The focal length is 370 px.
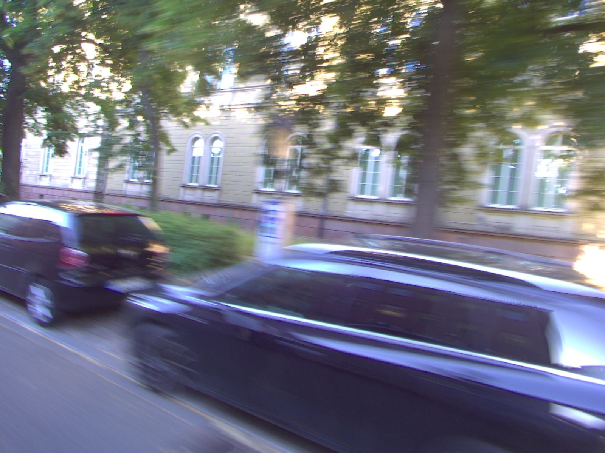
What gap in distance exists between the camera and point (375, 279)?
2.46 meters

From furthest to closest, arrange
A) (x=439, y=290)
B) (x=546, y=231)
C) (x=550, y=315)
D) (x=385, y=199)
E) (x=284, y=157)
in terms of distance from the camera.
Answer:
(x=385, y=199) > (x=546, y=231) > (x=284, y=157) > (x=439, y=290) > (x=550, y=315)

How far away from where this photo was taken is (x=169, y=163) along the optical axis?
26752mm

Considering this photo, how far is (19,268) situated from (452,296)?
5.15 metres

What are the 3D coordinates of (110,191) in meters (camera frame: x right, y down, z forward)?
(-15.30, -2.71, 29.80)

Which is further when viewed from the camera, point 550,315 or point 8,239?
point 8,239

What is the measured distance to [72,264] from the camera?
4418mm

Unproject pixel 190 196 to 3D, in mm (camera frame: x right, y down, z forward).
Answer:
(-7612, -2000, 25497)

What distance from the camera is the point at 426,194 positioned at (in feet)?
20.1

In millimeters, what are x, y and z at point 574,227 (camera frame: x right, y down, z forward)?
(10955, 55, 15003)

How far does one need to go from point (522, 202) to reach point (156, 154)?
14.6m

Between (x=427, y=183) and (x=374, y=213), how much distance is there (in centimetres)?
1300

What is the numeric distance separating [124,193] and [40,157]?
39.5 ft

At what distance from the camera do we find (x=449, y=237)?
1717cm

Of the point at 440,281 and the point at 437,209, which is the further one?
the point at 437,209

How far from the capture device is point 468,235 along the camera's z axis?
1679cm

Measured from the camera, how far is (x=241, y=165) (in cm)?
2352

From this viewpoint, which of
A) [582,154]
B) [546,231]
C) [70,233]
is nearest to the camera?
[582,154]

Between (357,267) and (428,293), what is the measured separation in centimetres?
46

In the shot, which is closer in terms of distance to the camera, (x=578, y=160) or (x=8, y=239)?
(x=578, y=160)

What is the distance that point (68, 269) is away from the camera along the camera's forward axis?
4383mm

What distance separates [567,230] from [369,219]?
836 cm

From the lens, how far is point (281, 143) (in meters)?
6.54
